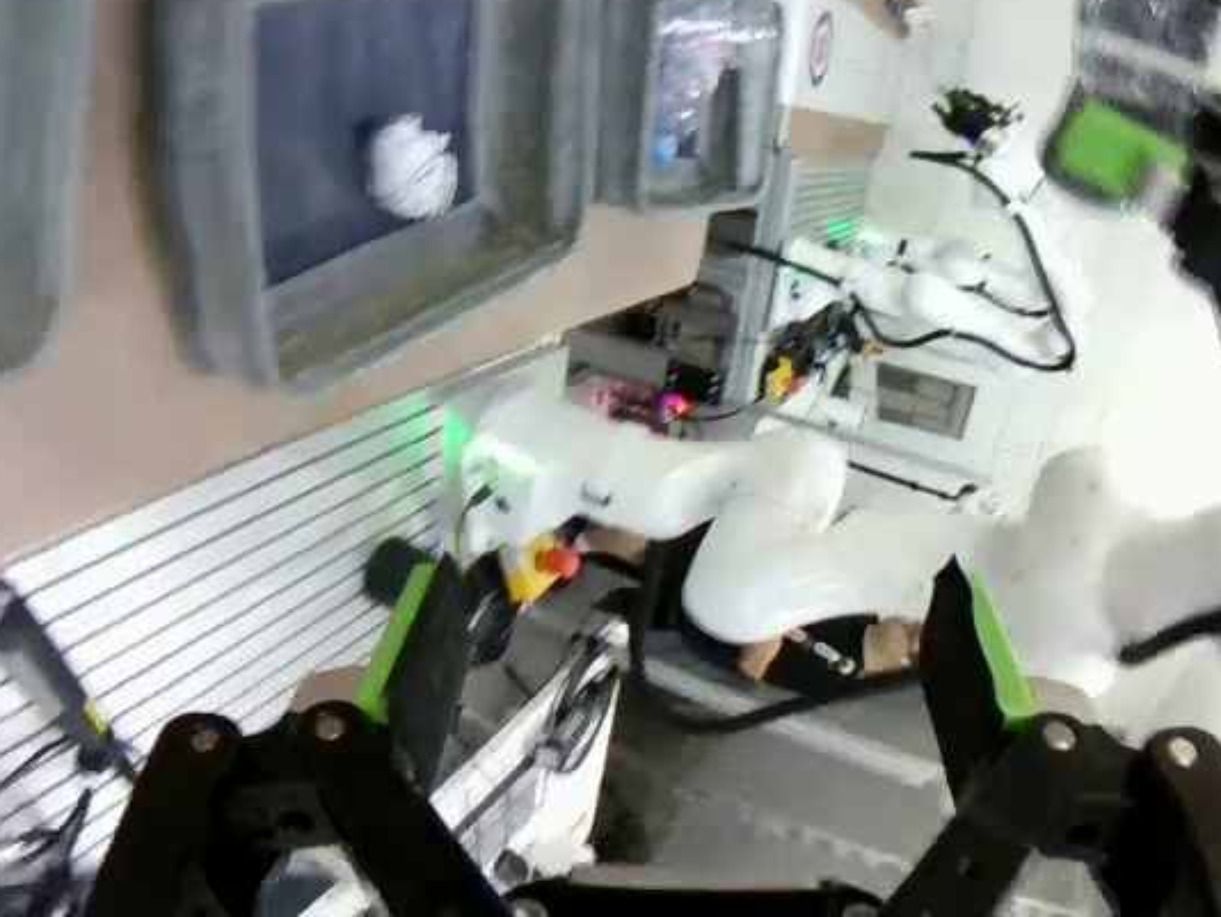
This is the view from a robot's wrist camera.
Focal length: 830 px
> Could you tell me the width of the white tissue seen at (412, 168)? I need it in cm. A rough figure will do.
5
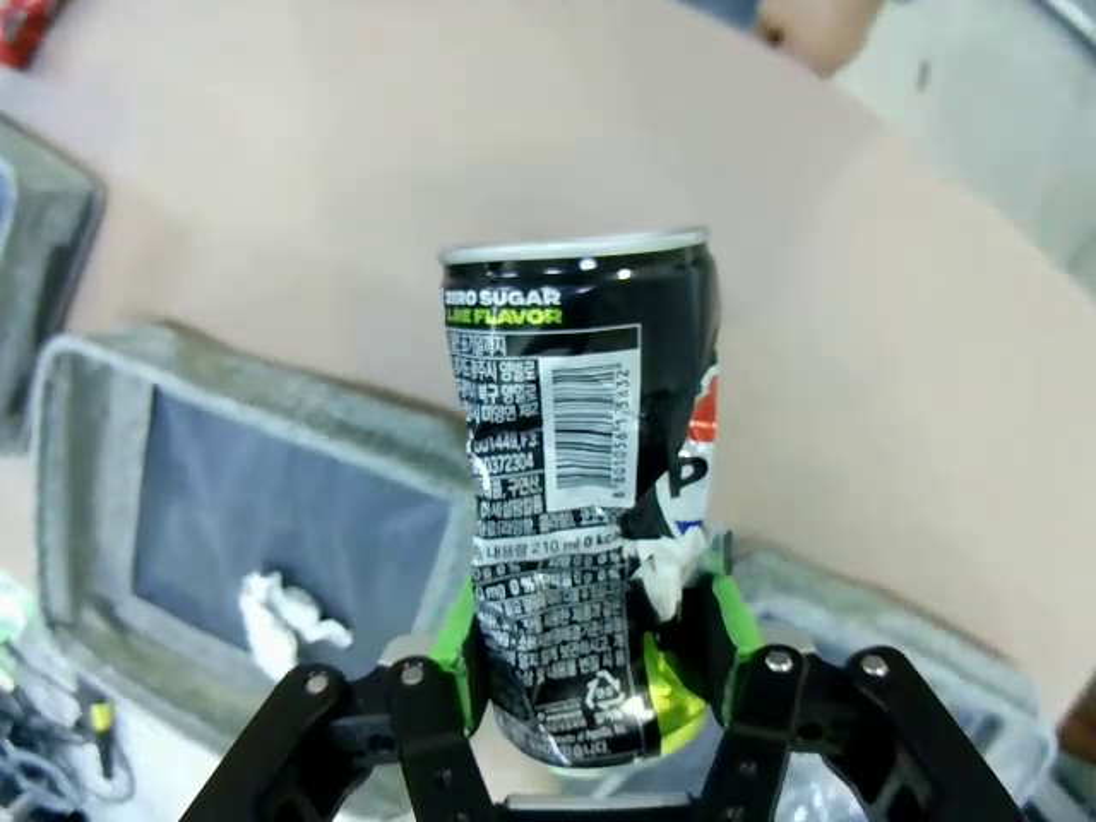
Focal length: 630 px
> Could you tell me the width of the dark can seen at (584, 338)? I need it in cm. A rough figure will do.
4
